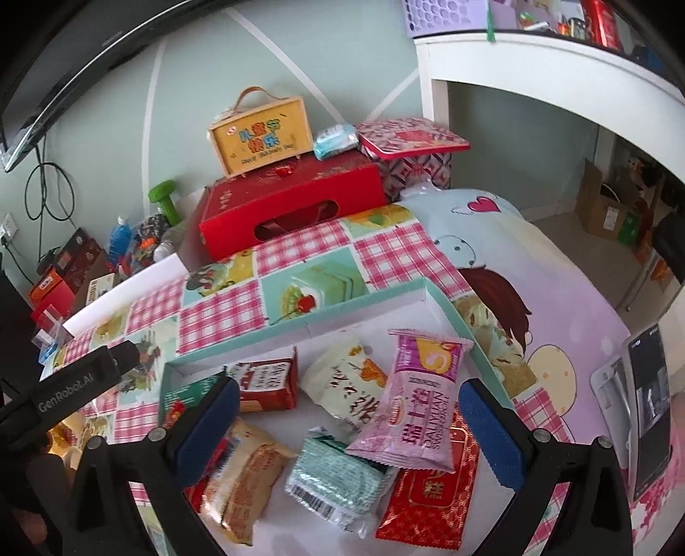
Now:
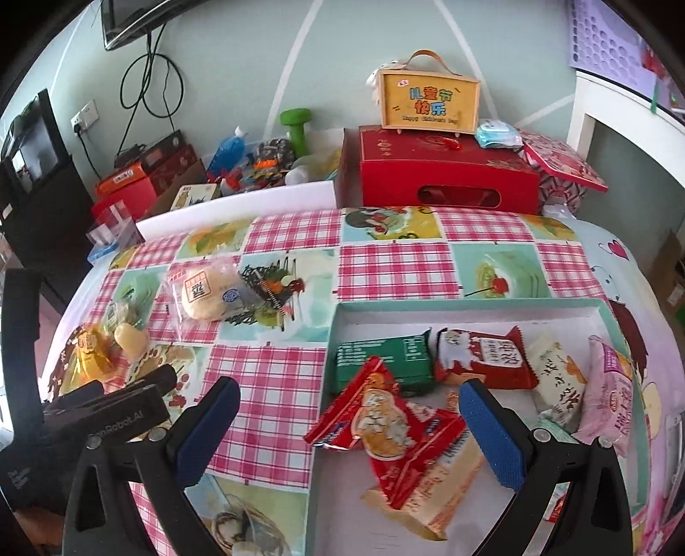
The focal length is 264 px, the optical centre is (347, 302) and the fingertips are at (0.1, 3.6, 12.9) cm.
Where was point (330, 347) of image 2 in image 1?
[161, 398]
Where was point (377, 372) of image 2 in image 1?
[177, 411]
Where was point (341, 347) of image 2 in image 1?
[166, 396]
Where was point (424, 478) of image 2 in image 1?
[206, 489]
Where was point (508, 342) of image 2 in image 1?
[283, 364]
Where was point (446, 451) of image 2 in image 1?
[217, 467]
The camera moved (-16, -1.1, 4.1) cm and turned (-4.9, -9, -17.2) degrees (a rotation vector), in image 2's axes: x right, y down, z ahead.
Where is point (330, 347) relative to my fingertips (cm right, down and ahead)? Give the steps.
Same point in image 1: (161, 398)
Lens distortion: too large to triangulate
Depth by eye ≈ 20.5 cm
Right of the camera = (x - centre x) * depth / focal length = (330 - 347) * 20.5 / 264 = -1.3 cm
Down from the camera = (y - centre y) * depth / focal length = (347 - 302) * 20.5 / 264 = 3.5 cm
Offset = (right, down, depth) - fingertips = (-1.3, 3.5, 20.5) - (0.1, 3.6, 12.9) = (-1.4, -0.1, 7.6) cm
Between the fingers? no
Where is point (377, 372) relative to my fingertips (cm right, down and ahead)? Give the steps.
Same point in image 1: (177, 411)
Lens distortion: too large to triangulate
Depth by eye ≈ 17.5 cm
Right of the camera ≈ 2.1 cm
Down from the camera ≈ 4.8 cm
Offset = (right, down, depth) - fingertips = (2.1, 4.8, 17.5) - (0.1, 3.6, 12.9) = (2.0, 1.2, 4.6) cm
Between the fingers? no
